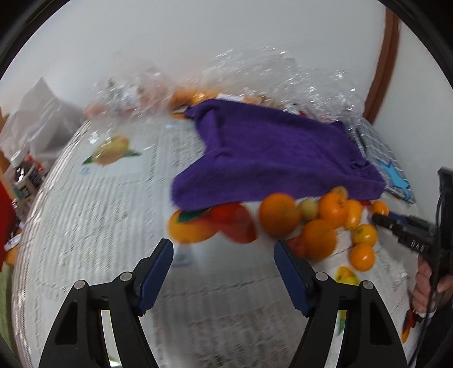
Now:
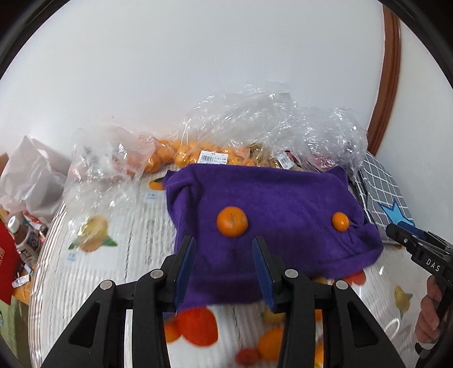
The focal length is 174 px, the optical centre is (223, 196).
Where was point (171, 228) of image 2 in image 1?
[197, 141]
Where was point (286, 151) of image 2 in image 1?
[293, 104]
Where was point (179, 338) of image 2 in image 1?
[215, 233]
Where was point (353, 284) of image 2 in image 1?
[365, 208]
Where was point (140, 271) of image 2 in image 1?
[167, 171]
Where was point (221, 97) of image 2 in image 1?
[237, 52]
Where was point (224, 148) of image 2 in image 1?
[238, 93]
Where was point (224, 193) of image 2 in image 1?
[242, 124]
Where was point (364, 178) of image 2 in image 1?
[362, 135]
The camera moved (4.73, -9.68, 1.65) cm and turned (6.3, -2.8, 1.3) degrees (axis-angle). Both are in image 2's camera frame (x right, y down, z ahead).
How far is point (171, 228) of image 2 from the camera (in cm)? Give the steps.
Match in image 1: (197, 141)
Lens distortion: small
Corrected for the turn = (197, 141) rotated by (-6.3, 2.8, -1.3) degrees = (205, 162)
Shift in y = 162 - 228 = -66 px
Pixels from centre = 162 - 196 = -34 px
Depth = (focal length * move down - pixels from centre * move ahead) / shift = (174 * (-9.68) - (-34) * 1.65) / (-66) = (-1684.32 - (-56.1)) / (-66) = -1628.22 / (-66) = 24.7 cm
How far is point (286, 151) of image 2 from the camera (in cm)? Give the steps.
Match in image 1: (293, 104)
Lens distortion: too large to triangulate
Depth by eye ~ 37.3 cm
